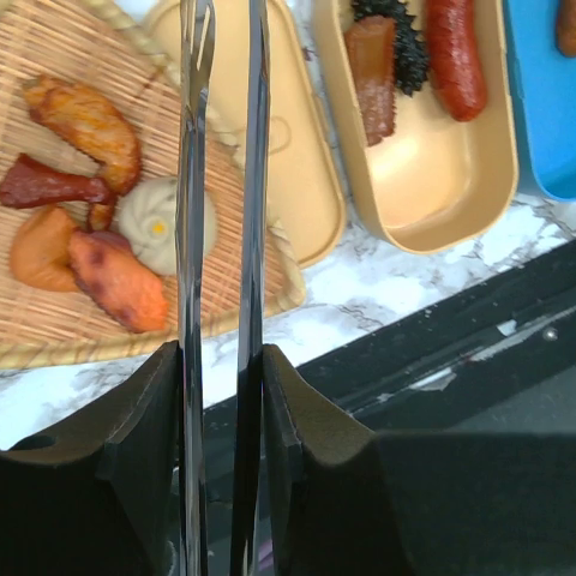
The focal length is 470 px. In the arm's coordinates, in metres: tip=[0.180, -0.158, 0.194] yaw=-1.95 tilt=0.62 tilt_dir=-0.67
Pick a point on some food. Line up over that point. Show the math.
Food: at (450, 36)
Where the gripper would land: (221, 353)
Gap right in the picture ≈ 0.169 m
Gap up in the picture ≈ 0.132 m
Picture right, in the arm's axes = (cos(yaw), sin(yaw)) = (cos(-1.95), sin(-1.95)) = (-0.370, -0.929)
Picture up, in the arm's axes = (-sin(yaw), cos(yaw)) = (0.929, -0.370)
Move = gap right × picture right + gap up × picture up = 0.169 × (-0.370, -0.929) + 0.132 × (0.929, -0.370) = (0.060, -0.206) m
Goal = tip + move = (0.180, -0.158) + (0.060, -0.206) = (0.240, -0.364) m
Length of the move = √(0.060² + (-0.206)²) = 0.215 m
Lined up to begin with (within 0.02 m)? 0.215 ≥ 0.02, so no
